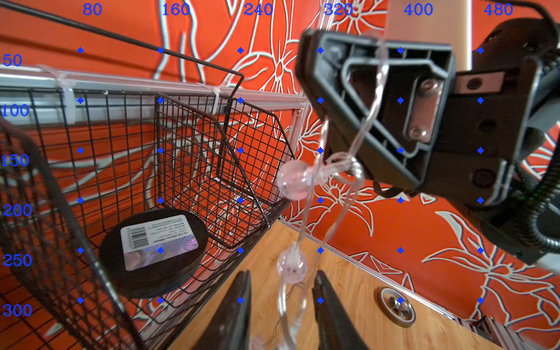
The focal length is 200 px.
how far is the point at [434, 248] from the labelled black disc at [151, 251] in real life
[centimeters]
73.5 cm
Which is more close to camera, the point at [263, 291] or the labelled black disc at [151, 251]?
Closer: the labelled black disc at [151, 251]
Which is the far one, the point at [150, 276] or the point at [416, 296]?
Farther: the point at [416, 296]
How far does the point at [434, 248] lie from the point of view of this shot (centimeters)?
Looks like 59.8 cm.
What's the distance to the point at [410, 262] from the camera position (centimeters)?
The point at [410, 262] sits about 63.9 cm away.
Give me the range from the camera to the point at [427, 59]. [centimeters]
I'd estimate 7.9 cm.
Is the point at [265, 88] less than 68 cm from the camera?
Yes.
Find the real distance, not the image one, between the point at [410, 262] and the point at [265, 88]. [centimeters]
Around 67.3 cm.
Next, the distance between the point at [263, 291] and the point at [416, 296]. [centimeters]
approx 52.5 cm
